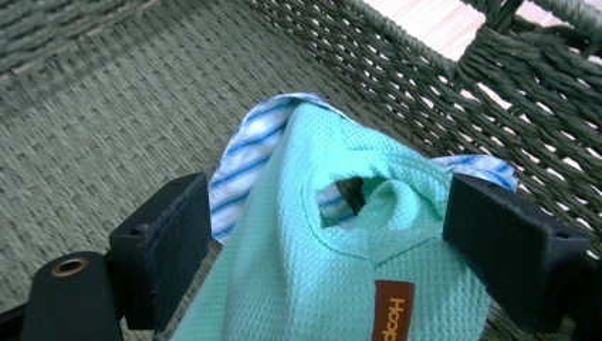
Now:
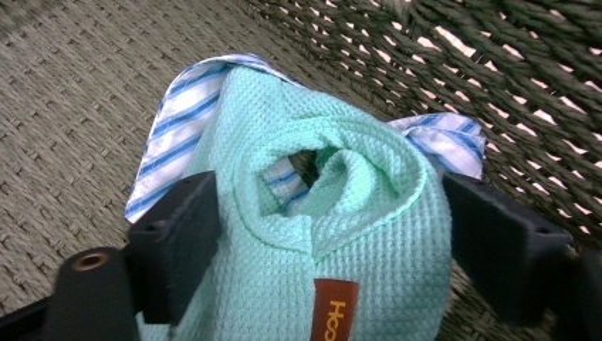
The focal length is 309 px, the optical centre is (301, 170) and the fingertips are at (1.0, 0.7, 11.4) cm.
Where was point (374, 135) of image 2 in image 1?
[420, 168]
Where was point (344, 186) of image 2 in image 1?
[394, 209]
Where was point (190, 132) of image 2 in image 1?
[257, 155]
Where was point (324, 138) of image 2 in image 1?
[374, 168]
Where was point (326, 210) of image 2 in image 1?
[378, 227]
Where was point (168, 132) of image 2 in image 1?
[239, 153]
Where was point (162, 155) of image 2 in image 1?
[231, 172]
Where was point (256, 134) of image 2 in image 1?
[319, 158]
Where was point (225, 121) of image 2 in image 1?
[293, 147]
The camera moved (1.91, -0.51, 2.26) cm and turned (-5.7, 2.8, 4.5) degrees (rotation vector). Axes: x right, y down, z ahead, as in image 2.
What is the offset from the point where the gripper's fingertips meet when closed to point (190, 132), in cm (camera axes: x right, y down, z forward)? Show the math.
In image 1: (257, 155)
Lens distortion: small
With the camera's turn undone = (257, 155) rotated by (5.7, -2.8, -4.5) degrees = (239, 128)
Disparity in x = 239 − 190 = 49 px
Pixels from centre = 239 − 301 = -62 px
Depth = (focal length × move right − pixels from centre × move ahead) ÷ disparity = (309 × 1.91 − (-62) × 2.26) ÷ 49 = (590.19 − (-140.12)) ÷ 49 = 730.31 ÷ 49 = 14.9 cm
Right of the camera = (x − centre x) × depth ÷ focal length = (190 − 301) × 14.9 ÷ 309 = -5.4 cm
Down from the camera = (y − centre y) × depth ÷ focal length = (132 − 170) × 14.9 ÷ 309 = -1.8 cm
From the fingertips = (right, down, depth) − fingertips = (-5.4, -1.8, 14.9) − (1.0, 0.7, 11.4) = (-6.4, -2.5, 3.5) cm
Between the fingers? no
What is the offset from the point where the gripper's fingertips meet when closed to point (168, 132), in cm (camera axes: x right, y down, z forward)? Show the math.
In image 1: (239, 153)
Lens distortion: small
With the camera's turn undone = (239, 153) rotated by (5.7, -2.8, -4.5) degrees = (220, 127)
Disparity in x = 220 − 168 = 52 px
Pixels from centre = 220 − 301 = -81 px
Depth = (focal length × move right − pixels from centre × move ahead) ÷ disparity = (309 × 1.91 − (-81) × 2.26) ÷ 52 = (590.19 − (-183.06)) ÷ 52 = 773.25 ÷ 52 = 14.9 cm
Right of the camera = (x − centre x) × depth ÷ focal length = (168 − 301) × 14.9 ÷ 309 = -6.4 cm
Down from the camera = (y − centre y) × depth ÷ focal length = (132 − 170) × 14.9 ÷ 309 = -1.8 cm
From the fingertips = (right, down, depth) − fingertips = (-6.4, -1.8, 14.9) − (1.0, 0.7, 11.4) = (-7.4, -2.5, 3.5) cm
Between the fingers? no
